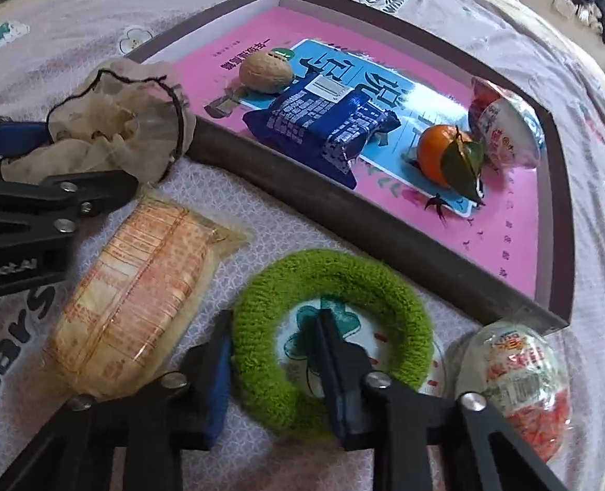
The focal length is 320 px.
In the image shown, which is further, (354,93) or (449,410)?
(354,93)

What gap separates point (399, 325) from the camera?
0.384 ft

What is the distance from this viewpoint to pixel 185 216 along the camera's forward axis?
4.53 inches

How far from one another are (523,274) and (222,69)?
240 mm

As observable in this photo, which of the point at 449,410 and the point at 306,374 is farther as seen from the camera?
the point at 306,374

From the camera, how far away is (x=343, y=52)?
0.760 feet

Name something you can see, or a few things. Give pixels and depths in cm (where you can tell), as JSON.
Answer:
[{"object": "green scrunchie", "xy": [333, 285], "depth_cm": 12.4}, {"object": "wrapped cup", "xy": [520, 384], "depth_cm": 8.8}, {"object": "clear-wrapped orange snack pack", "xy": [140, 300]}, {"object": "blue snack packet", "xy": [323, 124], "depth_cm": 14.9}, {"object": "tangerine", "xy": [436, 153], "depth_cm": 15.9}, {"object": "walnut", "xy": [265, 70], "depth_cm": 17.1}]

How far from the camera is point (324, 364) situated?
3.55 inches

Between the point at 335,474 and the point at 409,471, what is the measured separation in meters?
0.064

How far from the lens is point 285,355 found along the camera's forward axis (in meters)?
0.116

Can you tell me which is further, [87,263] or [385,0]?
[385,0]

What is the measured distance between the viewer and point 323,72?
0.212 m

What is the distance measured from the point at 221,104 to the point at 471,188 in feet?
0.508

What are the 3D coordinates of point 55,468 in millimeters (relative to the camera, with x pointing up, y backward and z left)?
(-50, -40, 52)

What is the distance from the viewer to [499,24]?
0.392 meters

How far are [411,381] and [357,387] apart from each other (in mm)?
40

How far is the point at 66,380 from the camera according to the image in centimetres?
7.6

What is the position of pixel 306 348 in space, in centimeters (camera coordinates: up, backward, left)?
(-3.9, -11.8, -0.2)
